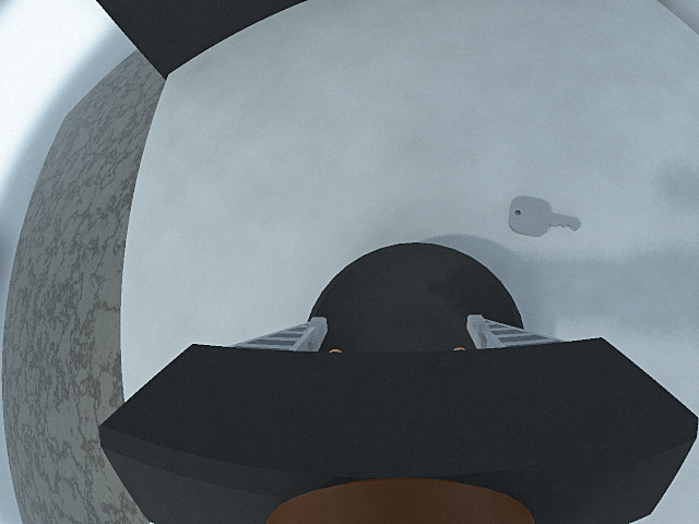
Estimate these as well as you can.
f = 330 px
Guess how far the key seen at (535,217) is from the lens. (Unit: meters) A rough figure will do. 0.19 m
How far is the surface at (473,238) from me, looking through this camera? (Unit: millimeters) 199 mm
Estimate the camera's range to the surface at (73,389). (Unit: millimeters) 1477 mm
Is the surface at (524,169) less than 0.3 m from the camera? yes
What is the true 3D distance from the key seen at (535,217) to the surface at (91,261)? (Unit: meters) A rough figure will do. 2.43 m
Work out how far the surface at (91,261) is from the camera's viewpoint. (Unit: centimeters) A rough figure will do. 175 cm
